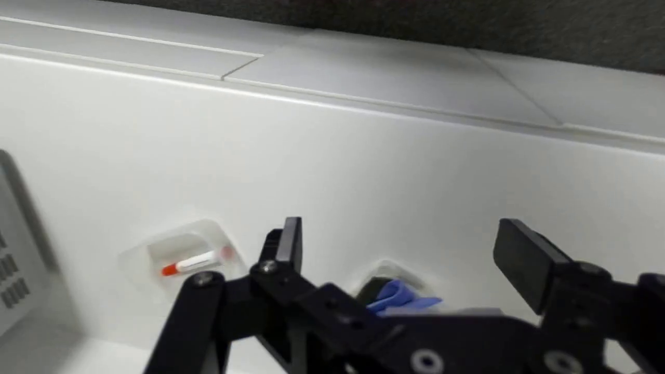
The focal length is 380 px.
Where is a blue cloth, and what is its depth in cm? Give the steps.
Position in the image: (396, 296)
Edge pixels: (401, 280), (405, 308)
Size in pixels = sqrt((405 - 401)^2 + (308 - 280)^2) = 28 px
Physical size: about 3.4 cm
Depth = focal length * physical size / size in pixels = 380 * 3.4 / 28 = 46.1 cm
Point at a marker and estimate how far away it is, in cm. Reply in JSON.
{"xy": [211, 257], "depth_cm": 57.7}
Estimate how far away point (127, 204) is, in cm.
55.1
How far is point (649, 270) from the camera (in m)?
0.473
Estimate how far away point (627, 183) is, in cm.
42.8
